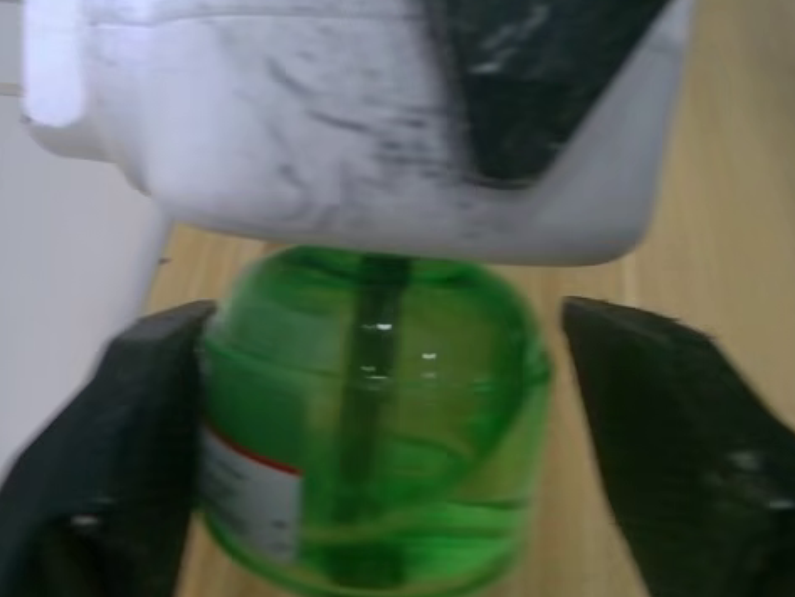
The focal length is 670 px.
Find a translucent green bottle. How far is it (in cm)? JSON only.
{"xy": [379, 384], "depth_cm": 7.4}
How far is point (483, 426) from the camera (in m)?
0.078
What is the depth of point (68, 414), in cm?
6.7
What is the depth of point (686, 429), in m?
0.065
